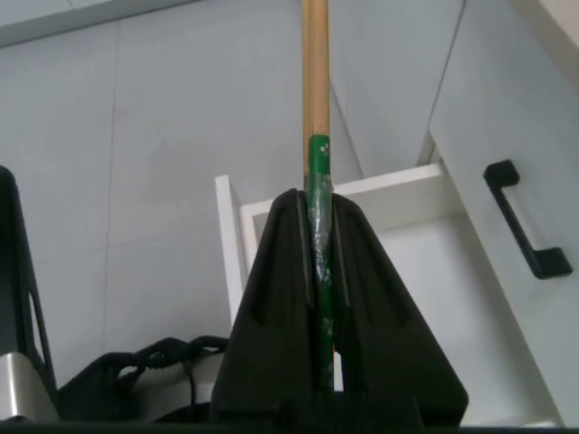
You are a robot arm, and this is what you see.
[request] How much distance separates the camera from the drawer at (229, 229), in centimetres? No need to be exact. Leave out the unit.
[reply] 49
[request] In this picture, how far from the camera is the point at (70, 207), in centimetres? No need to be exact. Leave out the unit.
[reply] 125
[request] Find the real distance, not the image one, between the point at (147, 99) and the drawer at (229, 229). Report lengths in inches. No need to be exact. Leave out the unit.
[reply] 43
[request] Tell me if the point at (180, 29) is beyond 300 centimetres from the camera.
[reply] No
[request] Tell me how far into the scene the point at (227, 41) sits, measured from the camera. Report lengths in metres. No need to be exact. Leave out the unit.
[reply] 1.50
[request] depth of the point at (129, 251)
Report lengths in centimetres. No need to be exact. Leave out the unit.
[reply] 115
